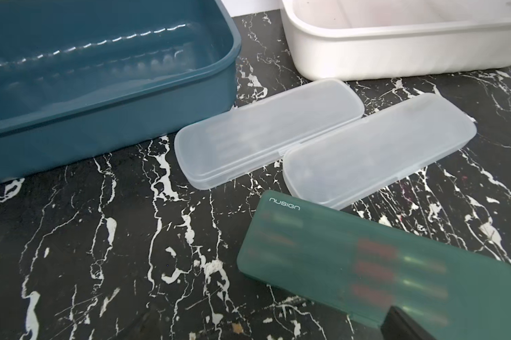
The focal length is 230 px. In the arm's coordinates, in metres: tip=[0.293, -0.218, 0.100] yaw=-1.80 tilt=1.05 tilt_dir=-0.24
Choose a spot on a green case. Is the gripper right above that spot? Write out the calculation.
Green case: at (362, 267)
Spot straight below the gripper: (272, 332)
Gap right in the picture ≈ 0.067 m
Gap up in the picture ≈ 0.039 m
Picture right, in the arm's axes = (cos(yaw), sin(yaw)) = (cos(-1.80), sin(-1.80)) = (-0.227, -0.974)
Picture up, in the arm's axes = (-sin(yaw), cos(yaw)) = (0.974, -0.227)
Move = gap right · picture right + gap up · picture up = 0.067 · (-0.227, -0.974) + 0.039 · (0.974, -0.227) = (0.023, -0.074) m
New position = tip + move = (0.293, -0.218) + (0.023, -0.074) = (0.316, -0.292) m
Distance to move = √(0.023² + (-0.074)²) = 0.077 m
Lined up (within 0.02 m)? 0.077 ≥ 0.02, so no
